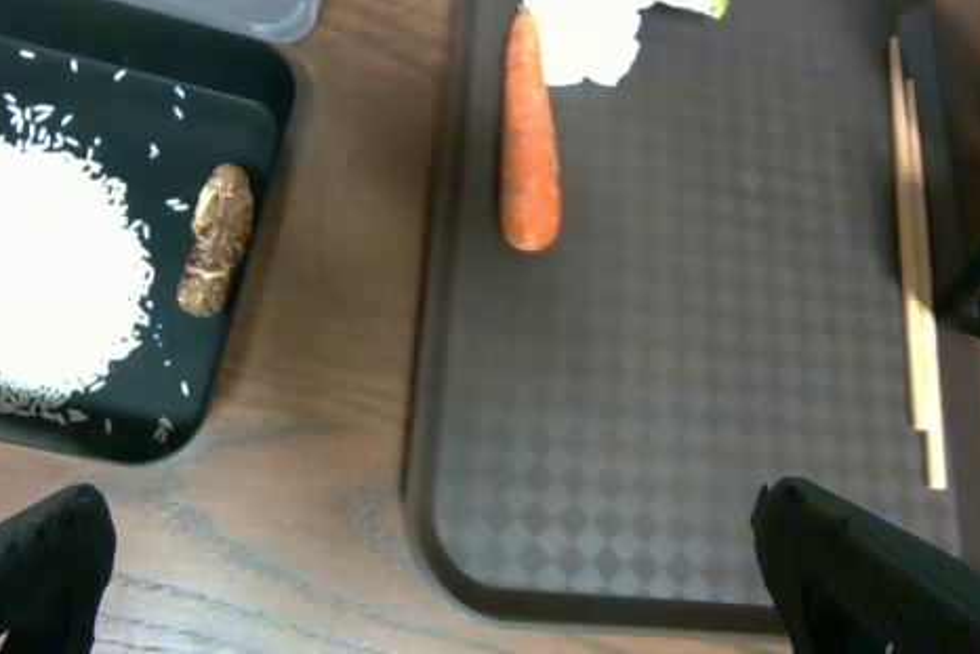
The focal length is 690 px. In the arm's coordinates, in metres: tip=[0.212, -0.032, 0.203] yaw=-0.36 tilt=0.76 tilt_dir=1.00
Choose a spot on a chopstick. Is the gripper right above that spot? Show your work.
Chopstick: at (915, 236)
Going straight down, the gripper lands at: (334, 488)
Offset right in the image: about 0.322 m
Offset up in the image: about 0.137 m
Image right, in the arm's axes = (cos(yaw), sin(yaw)) = (cos(-0.36), sin(-0.36)) = (0.936, -0.352)
Image up, in the arm's axes = (-sin(yaw), cos(yaw)) = (0.352, 0.936)
Move = offset right * image right + offset up * image up = 0.322 * (0.936, -0.352) + 0.137 * (0.352, 0.936) = (0.350, 0.015) m
New position = tip + move = (0.212, -0.032) + (0.350, 0.015) = (0.562, -0.017) m
Length of the move = sqrt(0.350^2 + 0.015^2) = 0.350 m
Lined up (within 0.02 m)? 0.350 >= 0.02, so no
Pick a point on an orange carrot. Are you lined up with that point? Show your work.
Orange carrot: at (531, 184)
Going straight down, the gripper lands at: (334, 488)
Offset right in the image: about 0.082 m
Offset up in the image: about 0.136 m
Image right, in the arm's axes = (cos(yaw), sin(yaw)) = (cos(-0.36), sin(-0.36)) = (0.936, -0.352)
Image up, in the arm's axes = (-sin(yaw), cos(yaw)) = (0.352, 0.936)
Move = offset right * image right + offset up * image up = 0.082 * (0.936, -0.352) + 0.136 * (0.352, 0.936) = (0.125, 0.098) m
New position = tip + move = (0.212, -0.032) + (0.125, 0.098) = (0.337, 0.066) m
Length of the move = sqrt(0.125^2 + 0.098^2) = 0.159 m
Lined up (within 0.02 m)? 0.159 >= 0.02, so no
